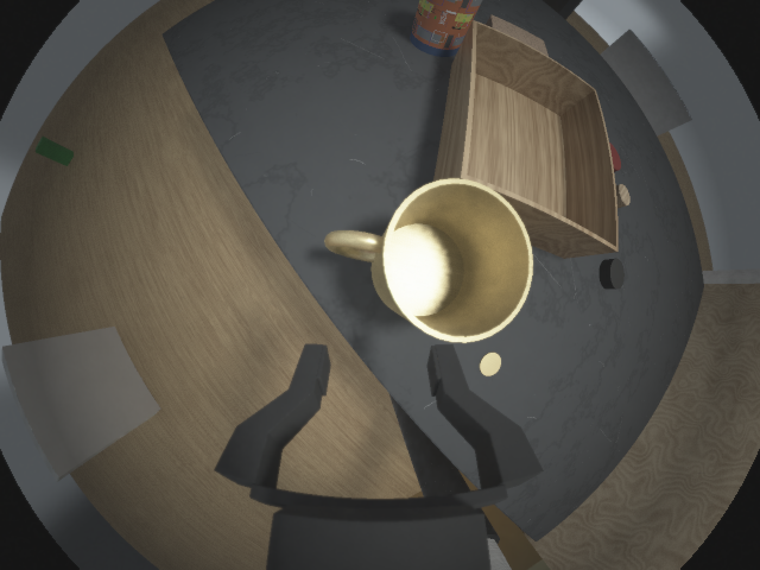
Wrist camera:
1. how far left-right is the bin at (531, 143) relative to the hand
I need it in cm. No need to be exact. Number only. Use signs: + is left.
-19
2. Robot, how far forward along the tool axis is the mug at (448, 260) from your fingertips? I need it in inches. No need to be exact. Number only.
5
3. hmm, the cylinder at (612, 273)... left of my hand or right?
right
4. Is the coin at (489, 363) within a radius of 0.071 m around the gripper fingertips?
No.
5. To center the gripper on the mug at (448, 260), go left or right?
right
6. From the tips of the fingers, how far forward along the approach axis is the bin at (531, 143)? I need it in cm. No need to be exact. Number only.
22
